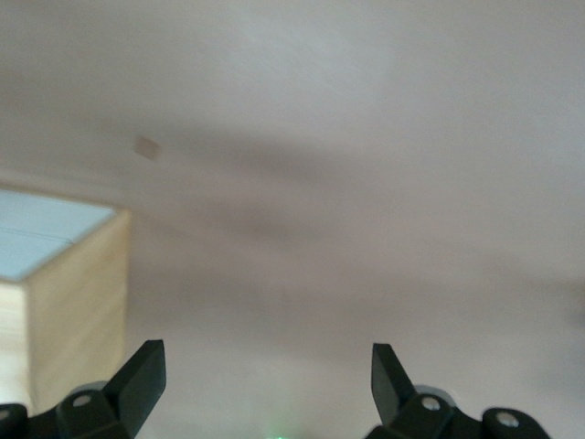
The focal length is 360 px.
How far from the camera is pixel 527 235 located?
0.500 meters

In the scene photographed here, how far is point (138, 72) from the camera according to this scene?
412 millimetres

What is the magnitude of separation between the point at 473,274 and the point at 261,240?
0.315 meters

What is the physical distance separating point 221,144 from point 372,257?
258 millimetres

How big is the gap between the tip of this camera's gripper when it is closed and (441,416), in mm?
84

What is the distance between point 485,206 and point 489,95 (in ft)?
0.477

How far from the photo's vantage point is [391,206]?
0.479 meters

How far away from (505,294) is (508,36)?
357mm

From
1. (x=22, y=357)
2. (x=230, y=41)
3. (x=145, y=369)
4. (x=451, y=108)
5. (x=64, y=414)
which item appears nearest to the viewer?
(x=64, y=414)

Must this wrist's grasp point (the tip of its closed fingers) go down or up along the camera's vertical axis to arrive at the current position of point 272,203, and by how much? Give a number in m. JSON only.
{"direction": "up", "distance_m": 0.083}

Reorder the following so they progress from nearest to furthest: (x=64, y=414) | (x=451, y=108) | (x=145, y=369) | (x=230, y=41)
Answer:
(x=64, y=414)
(x=145, y=369)
(x=230, y=41)
(x=451, y=108)

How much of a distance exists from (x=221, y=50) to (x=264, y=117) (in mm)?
89

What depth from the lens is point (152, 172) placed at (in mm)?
453

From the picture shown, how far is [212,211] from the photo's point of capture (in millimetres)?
474

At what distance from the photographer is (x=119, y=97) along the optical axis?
16.54 inches

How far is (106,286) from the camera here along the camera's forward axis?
0.438 metres

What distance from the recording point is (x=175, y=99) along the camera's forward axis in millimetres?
423

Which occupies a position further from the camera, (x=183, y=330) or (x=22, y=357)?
(x=183, y=330)

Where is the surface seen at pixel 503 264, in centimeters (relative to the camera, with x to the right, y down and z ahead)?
(30.6, 6.4, 51.6)

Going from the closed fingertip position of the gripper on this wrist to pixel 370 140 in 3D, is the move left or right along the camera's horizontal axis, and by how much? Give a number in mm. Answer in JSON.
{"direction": "right", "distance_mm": 107}

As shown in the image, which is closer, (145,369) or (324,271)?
(145,369)

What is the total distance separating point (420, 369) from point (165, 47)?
596 millimetres

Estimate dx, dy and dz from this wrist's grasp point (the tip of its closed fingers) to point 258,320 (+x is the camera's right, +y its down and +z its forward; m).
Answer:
(-0.045, 0.091, 0.371)

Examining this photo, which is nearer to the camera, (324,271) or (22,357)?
(22,357)

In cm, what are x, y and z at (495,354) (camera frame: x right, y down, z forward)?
(32.8, 21.8, 57.2)

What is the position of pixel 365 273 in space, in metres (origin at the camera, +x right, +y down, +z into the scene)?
(0.102, 0.077, 0.513)

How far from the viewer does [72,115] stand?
425 millimetres
